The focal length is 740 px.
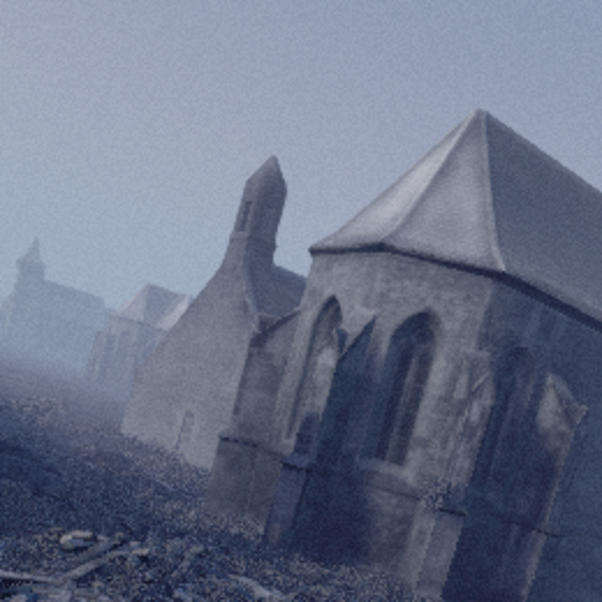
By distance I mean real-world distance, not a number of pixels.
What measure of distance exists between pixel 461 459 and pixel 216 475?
667 cm

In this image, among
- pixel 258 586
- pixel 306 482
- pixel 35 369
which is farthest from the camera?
pixel 35 369

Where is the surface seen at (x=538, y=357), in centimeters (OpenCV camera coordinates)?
(581, 144, 1789)

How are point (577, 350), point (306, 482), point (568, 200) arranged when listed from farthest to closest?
point (568, 200)
point (577, 350)
point (306, 482)

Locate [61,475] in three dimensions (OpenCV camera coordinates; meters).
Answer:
(-5.81, 4.32, 17.90)

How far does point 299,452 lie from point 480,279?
5.66 m

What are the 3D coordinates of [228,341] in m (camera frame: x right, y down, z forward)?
(-2.84, 1.82, 30.16)

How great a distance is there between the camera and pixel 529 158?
69.6 ft

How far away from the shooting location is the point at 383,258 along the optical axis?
1753cm

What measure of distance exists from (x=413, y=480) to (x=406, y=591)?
103 inches

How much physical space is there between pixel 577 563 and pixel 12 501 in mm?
14392

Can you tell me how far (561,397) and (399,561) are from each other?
5.62 metres

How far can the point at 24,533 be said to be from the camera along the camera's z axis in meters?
12.0

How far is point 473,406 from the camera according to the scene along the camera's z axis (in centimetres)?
1558

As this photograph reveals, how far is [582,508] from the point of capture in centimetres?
1907

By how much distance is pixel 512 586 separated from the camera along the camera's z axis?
16.6 meters

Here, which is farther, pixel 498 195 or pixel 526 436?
pixel 498 195

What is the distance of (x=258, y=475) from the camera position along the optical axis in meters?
18.6

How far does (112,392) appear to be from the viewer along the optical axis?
236 feet

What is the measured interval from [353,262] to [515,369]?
4696 mm

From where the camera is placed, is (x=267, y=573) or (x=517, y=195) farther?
(x=517, y=195)

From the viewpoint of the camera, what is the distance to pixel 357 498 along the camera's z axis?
54.1 feet

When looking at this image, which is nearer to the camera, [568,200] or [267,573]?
[267,573]
